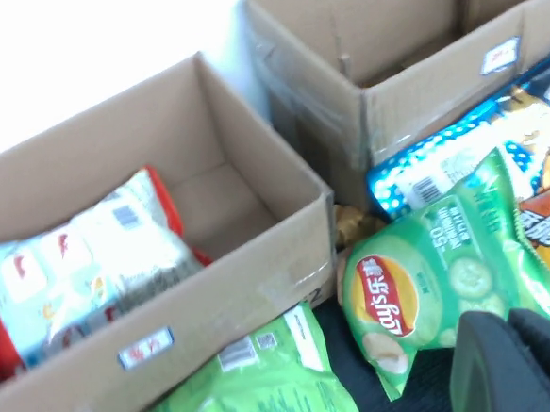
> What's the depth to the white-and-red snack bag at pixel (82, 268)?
17.1 in
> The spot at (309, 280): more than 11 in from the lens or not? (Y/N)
Y
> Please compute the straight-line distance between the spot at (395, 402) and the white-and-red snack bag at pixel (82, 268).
10.2 in
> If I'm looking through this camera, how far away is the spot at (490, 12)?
24.4 in
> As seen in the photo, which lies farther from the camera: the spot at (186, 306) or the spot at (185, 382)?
The spot at (185, 382)
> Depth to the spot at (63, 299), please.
16.6 in
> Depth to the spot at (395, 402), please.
17.1 in
